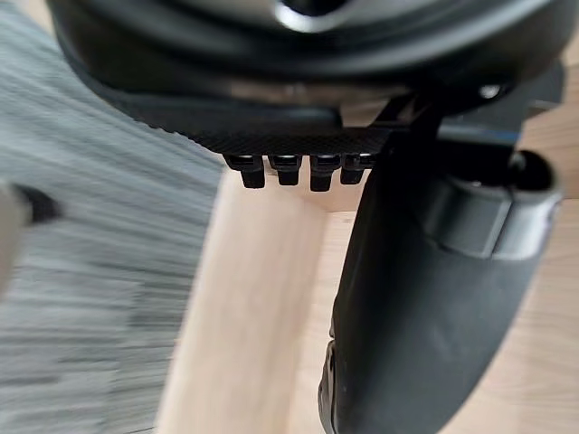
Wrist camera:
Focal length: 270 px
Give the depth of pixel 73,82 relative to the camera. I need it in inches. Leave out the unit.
19.7
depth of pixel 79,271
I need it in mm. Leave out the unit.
515
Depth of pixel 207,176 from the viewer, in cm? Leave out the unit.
68.0
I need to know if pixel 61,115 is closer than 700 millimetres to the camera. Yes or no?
Yes
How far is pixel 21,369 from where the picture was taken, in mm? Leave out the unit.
459
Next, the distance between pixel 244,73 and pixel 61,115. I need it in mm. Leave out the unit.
648
